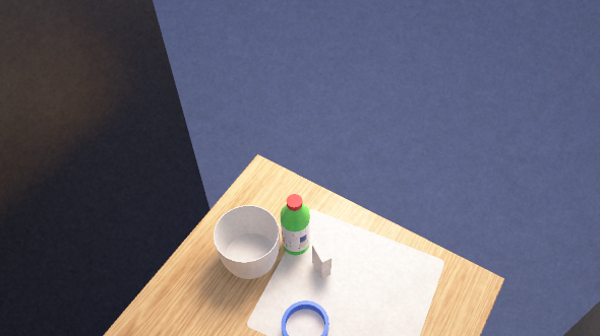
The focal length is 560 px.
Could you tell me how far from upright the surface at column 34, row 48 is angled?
0 degrees
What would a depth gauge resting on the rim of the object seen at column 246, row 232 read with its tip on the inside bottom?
9.4 centimeters
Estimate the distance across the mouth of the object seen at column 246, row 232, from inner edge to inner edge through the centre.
12.3 centimeters
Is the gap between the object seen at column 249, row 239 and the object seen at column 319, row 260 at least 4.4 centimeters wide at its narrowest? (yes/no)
Yes
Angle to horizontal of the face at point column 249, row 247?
0 degrees
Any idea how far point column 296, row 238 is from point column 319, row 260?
6.6 centimeters
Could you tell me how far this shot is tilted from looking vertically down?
36 degrees
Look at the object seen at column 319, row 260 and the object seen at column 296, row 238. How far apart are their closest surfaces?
2.8 centimeters
